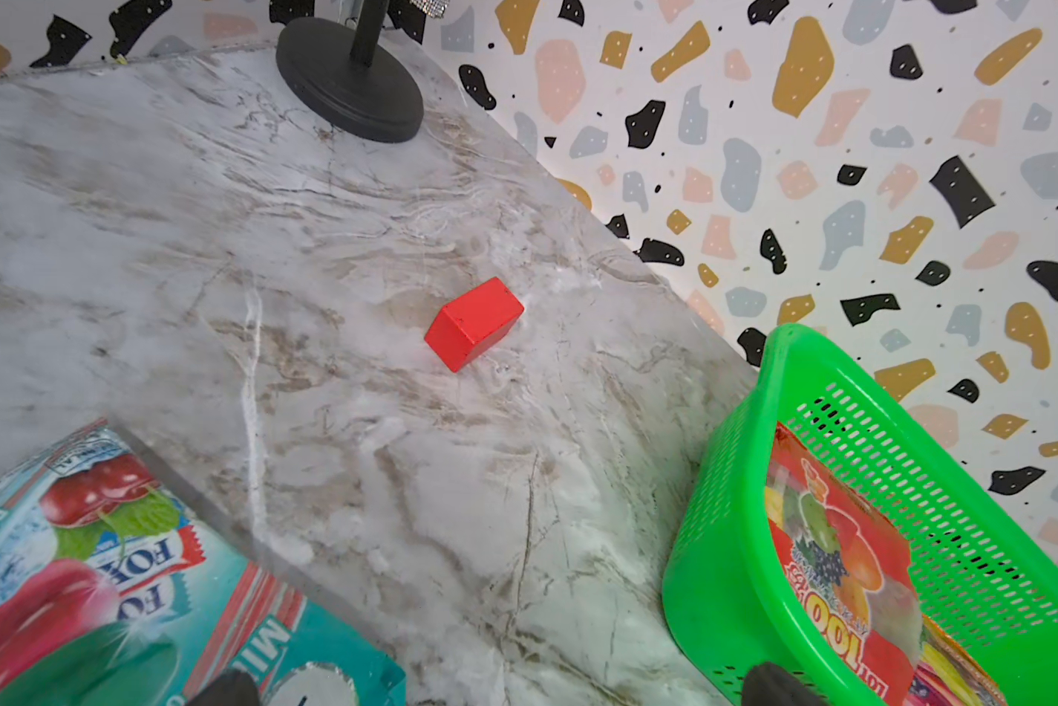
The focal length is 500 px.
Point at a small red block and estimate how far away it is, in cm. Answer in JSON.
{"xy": [476, 318], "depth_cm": 29.0}
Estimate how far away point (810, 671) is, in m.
0.191
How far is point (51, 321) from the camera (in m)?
0.204
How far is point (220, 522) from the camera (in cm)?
19.9
